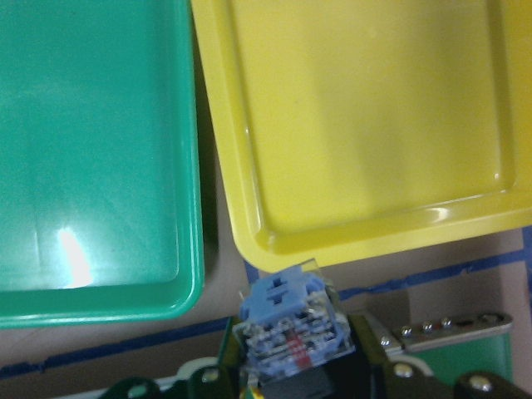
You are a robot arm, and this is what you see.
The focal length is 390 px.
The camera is 0.30 m above the work surface.
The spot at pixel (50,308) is 0.02 m above the work surface.
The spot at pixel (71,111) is 0.00 m above the work surface.
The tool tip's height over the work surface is 0.15 m.
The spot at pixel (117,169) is 0.00 m above the work surface.
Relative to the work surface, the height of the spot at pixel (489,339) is 0.07 m.
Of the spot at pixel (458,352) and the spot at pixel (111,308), the spot at pixel (458,352) is higher.
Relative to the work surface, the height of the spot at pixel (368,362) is 0.20 m.
